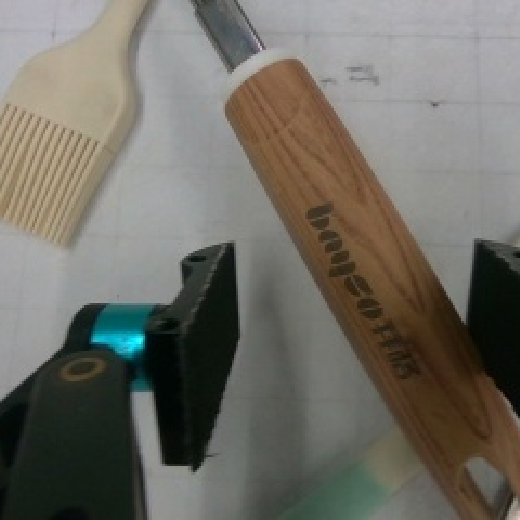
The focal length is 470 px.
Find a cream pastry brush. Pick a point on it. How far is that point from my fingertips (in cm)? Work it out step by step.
Where the fingertips would meet: at (343, 286), depth ~ 11.2 cm
Cream pastry brush: at (55, 135), depth ~ 12.1 cm
Ahead = object depth - fingertip depth = 12.1 - 11.2 = 0.9 cm
Right of the fingertips ~ -7.4 cm
Down from the fingertips ~ -3.9 cm
Distance = sqrt(ahead**2 + right**2 + down**2) = sqrt(0.9**2 + (-7.4)**2 + (-3.9)**2) = 8.4 cm
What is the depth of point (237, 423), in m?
0.115
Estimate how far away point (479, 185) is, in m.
0.123
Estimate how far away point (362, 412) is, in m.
0.115
